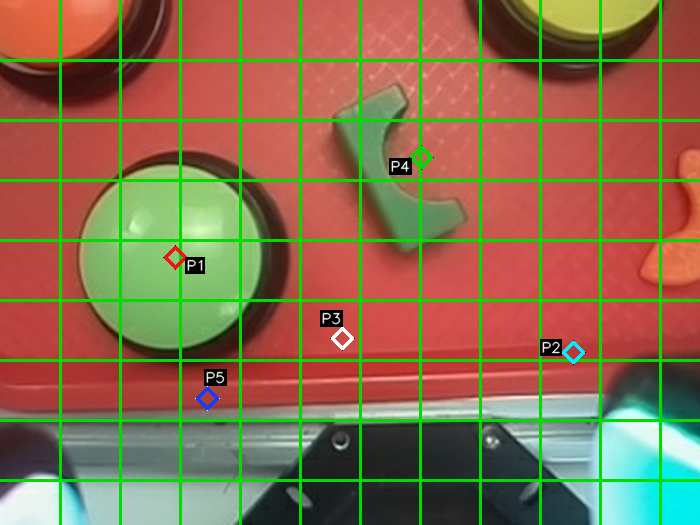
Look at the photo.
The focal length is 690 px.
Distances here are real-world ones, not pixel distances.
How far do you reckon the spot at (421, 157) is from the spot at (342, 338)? 3.3 inches
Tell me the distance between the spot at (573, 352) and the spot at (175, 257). 6.6 inches
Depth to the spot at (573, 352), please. 11.4 inches
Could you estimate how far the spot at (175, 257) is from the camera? 9.9 inches
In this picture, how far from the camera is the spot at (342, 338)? 11.5 inches
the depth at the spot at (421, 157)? 11.5 inches
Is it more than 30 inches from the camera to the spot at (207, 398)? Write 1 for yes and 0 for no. 0
